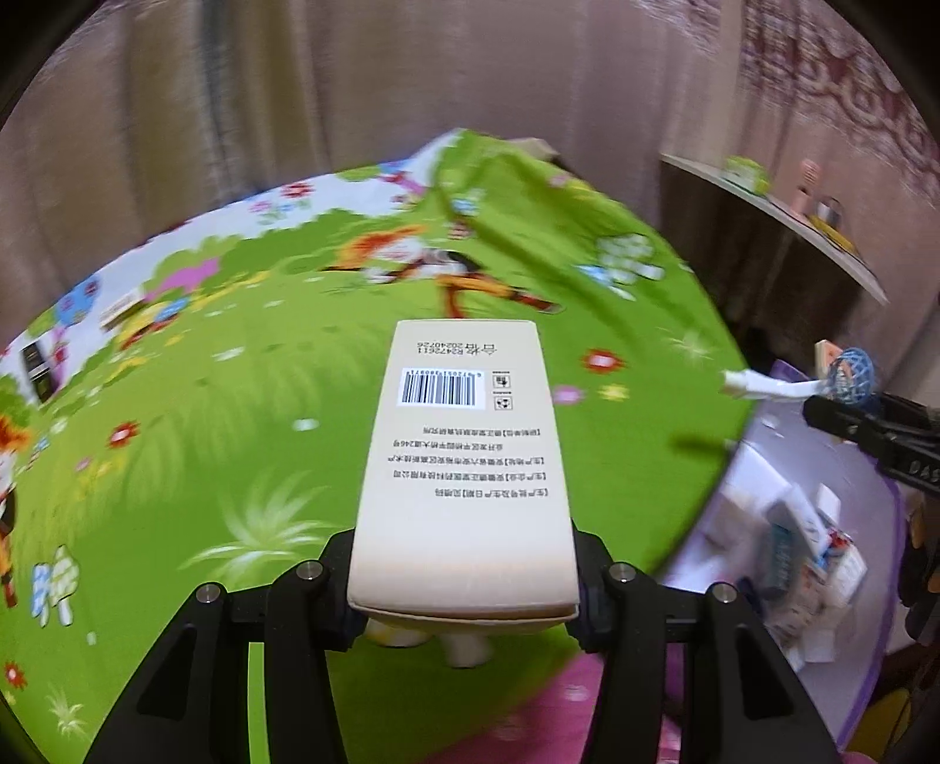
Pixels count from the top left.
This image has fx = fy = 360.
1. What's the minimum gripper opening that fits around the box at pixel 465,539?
Around 49 mm
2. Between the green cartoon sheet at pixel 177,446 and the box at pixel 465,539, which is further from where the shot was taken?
The green cartoon sheet
